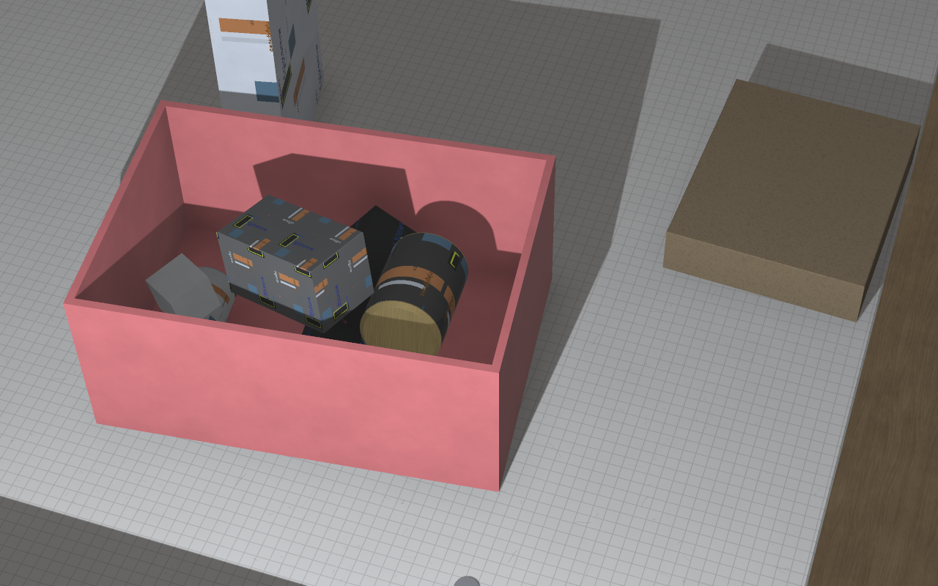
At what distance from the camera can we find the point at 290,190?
69.00 inches

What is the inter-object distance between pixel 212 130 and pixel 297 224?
0.194 metres

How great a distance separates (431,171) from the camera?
5.546 feet

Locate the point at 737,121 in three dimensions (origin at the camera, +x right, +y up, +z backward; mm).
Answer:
(275, 176, -1849)

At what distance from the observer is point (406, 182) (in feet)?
5.610

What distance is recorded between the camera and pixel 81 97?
1963mm

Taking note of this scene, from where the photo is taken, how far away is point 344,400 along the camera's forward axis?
155.9 centimetres

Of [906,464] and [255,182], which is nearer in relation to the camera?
[255,182]

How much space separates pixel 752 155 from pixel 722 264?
13.4cm

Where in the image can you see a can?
(415, 295)

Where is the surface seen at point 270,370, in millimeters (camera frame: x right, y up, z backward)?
(-171, -66, -1549)

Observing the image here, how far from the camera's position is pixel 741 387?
5.535ft

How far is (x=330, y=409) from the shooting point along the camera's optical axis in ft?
5.160

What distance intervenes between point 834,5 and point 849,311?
1.546 feet

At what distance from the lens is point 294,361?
1.532 metres

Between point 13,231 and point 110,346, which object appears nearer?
point 110,346

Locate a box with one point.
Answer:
(296, 263)

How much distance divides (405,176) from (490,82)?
303 millimetres

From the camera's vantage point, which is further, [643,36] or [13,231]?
[643,36]
